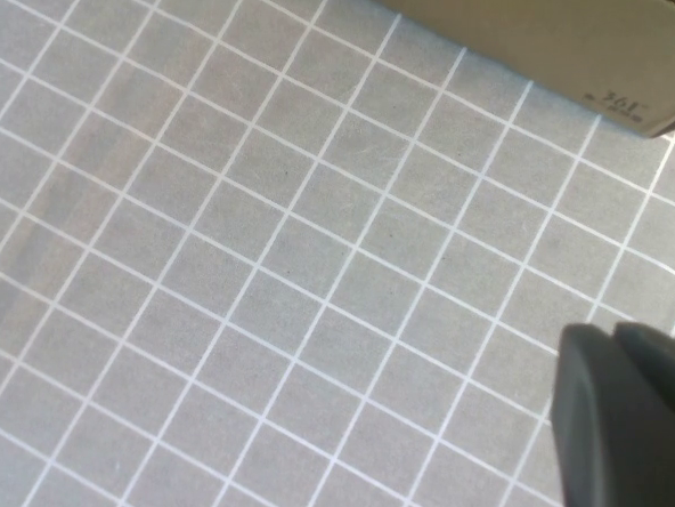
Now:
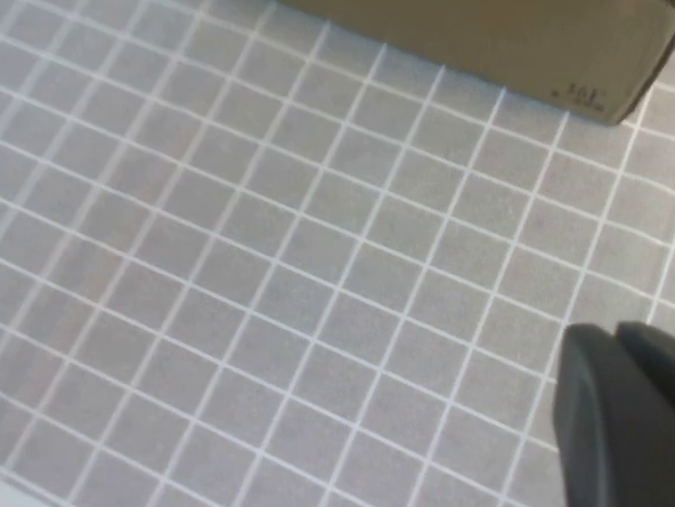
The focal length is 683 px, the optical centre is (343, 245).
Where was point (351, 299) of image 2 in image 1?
[339, 316]
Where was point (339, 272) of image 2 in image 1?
[327, 284]
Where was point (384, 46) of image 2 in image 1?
[398, 17]
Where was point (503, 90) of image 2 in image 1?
[529, 84]
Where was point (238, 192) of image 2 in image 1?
[219, 181]
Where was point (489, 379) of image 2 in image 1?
[483, 418]
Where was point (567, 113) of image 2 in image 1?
[598, 117]
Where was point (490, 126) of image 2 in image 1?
[511, 125]
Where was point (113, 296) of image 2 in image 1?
[70, 292]
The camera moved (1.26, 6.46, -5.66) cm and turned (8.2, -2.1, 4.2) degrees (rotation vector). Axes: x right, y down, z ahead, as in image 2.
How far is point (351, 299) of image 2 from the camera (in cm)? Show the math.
In image 1: (339, 316)
Lens distortion: small
Without the rotation = (339, 316) rotated by (-8.2, 2.1, -4.2) degrees = (373, 416)
Disparity in y = 416 - 299 = 117 px
Pixels from centre = 416 - 245 = 171 px
Depth = (focal length * move down - pixels from centre * move ahead) / disparity = (683 * 6.46 - 171 * (-5.66)) / 117 = (4412.18 - (-967.86)) / 117 = 5380.04 / 117 = 46.0 cm
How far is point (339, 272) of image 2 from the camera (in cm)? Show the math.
In image 1: (327, 284)
Lens distortion: small
Without the rotation = (327, 284) rotated by (-8.2, 2.1, -4.2) degrees = (359, 384)
Disparity in y = 384 - 272 = 112 px
Pixels from centre = 384 - 245 = 139 px
Depth = (focal length * move down - pixels from centre * move ahead) / disparity = (683 * 6.46 - 139 * (-5.66)) / 112 = (4412.18 - (-786.74)) / 112 = 5198.92 / 112 = 46.4 cm
